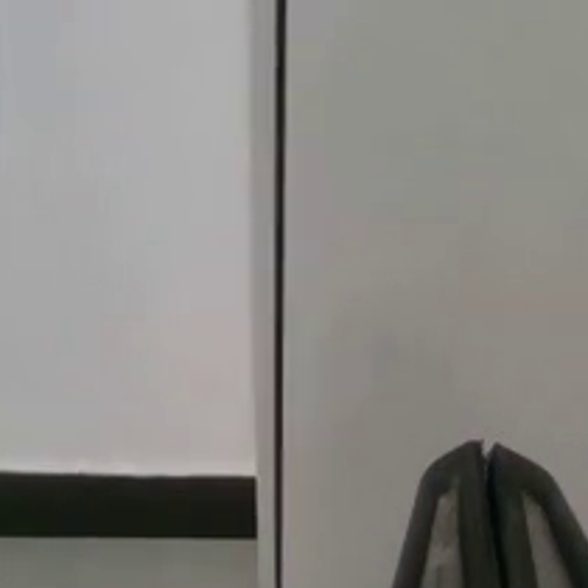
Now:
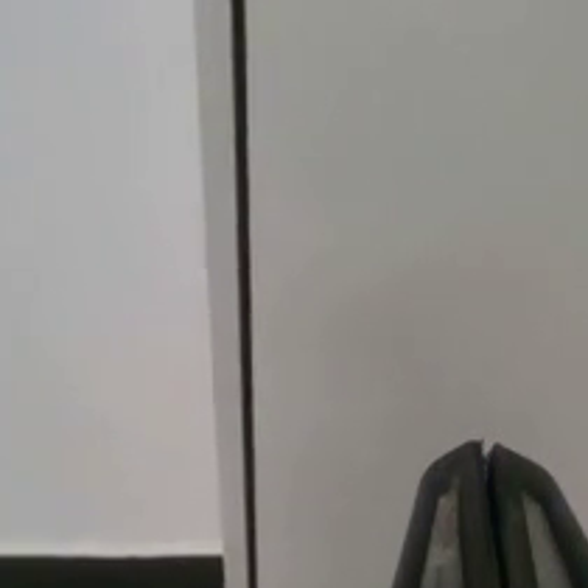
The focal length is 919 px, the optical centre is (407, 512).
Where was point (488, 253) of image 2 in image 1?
[477, 128]
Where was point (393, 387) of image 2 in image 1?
[402, 244]
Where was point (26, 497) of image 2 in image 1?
[66, 416]
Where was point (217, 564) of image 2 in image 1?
[250, 486]
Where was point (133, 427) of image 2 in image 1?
[164, 349]
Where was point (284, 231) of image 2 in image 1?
[319, 104]
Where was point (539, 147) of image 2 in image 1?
[515, 39]
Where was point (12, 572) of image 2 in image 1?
[51, 488]
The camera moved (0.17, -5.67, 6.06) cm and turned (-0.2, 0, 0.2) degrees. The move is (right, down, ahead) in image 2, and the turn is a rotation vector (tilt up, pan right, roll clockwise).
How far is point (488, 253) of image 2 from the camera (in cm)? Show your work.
Match in image 1: (477, 128)
Lens distortion: small
With the camera's turn undone = (477, 128) rotated by (0.2, 0, -0.2) degrees = (476, 124)
Parallax in y = 124 - 253 = -129 px
Pixels from centre = 124 - 512 = -388 px
Depth = (focal length × move down - pixels from centre × move ahead) / parallax = (919 × (-5.67) - (-388) × 6.06) / (-129) = (-5210.73 - (-2351.28)) / (-129) = -2859.45 / (-129) = 22.2 cm
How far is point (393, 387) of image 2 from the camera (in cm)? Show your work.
Match in image 1: (402, 244)
Lens distortion: small
With the camera's turn undone = (402, 244) rotated by (0.2, 0, -0.2) degrees = (401, 241)
Parallax in y = 241 - 387 = -146 px
Pixels from centre = 241 - 512 = -271 px
Depth = (focal length × move down - pixels from centre × move ahead) / parallax = (919 × (-5.67) - (-271) × 6.06) / (-146) = (-5210.73 - (-1642.26)) / (-146) = -3568.47 / (-146) = 24.4 cm
